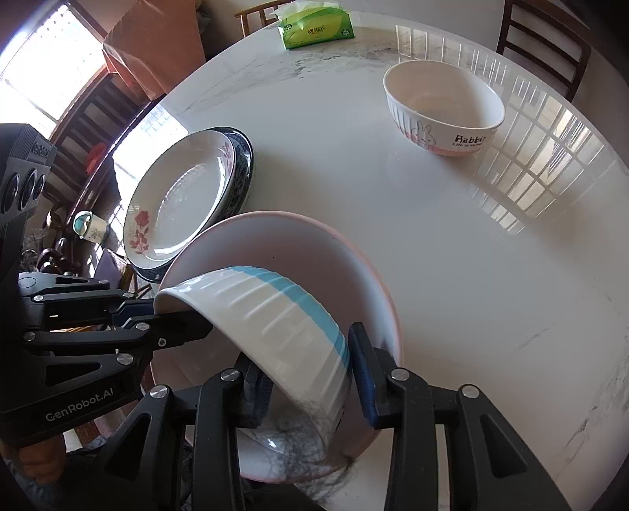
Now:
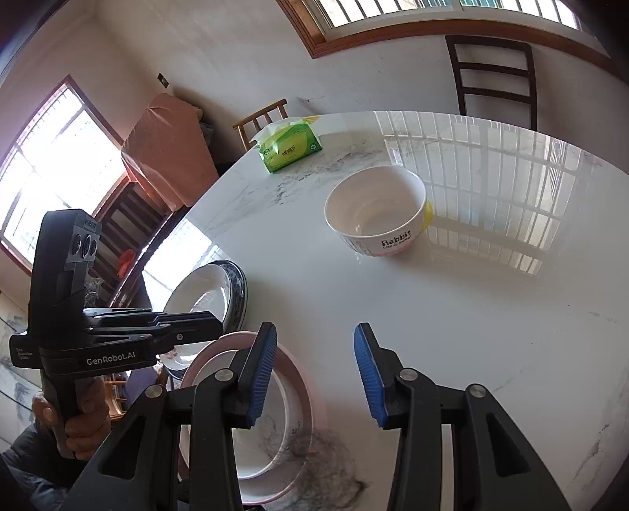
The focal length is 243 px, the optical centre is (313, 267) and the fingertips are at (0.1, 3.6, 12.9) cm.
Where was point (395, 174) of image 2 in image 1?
[464, 78]
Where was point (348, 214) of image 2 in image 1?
[401, 98]
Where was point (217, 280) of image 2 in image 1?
[216, 149]
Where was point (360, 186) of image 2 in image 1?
[420, 75]
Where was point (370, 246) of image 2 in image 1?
[438, 136]
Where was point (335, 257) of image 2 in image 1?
[371, 142]
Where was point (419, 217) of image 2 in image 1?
[495, 128]
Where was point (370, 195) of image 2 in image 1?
[428, 88]
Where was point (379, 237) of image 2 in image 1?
[456, 128]
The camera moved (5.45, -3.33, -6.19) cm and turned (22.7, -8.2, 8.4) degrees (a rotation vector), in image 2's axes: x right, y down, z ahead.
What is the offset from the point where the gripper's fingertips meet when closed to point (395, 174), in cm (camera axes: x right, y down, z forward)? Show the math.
In image 1: (464, 78)
Lens distortion: too large to triangulate
Depth ≈ 25.5 cm
Right of the camera ≈ 9.5 cm
Down from the camera ≈ -10.7 cm
From the fingertips = (right, down, depth) - fingertips = (9.5, -10.7, 25.5) - (0.1, 3.6, 12.9) = (9.4, -14.3, 12.6) cm
Would closing now pinch that exact spot? no
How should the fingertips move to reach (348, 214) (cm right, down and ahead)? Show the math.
In image 1: (401, 98)
Lens distortion: too large to triangulate
Depth ≈ 28.3 cm
Right of the camera ≈ 4.2 cm
Down from the camera ≈ -6.3 cm
From the fingertips = (right, down, depth) - fingertips = (4.2, -6.3, 28.3) - (0.1, 3.6, 12.9) = (4.1, -9.9, 15.4) cm
Would closing now pinch that exact spot? no
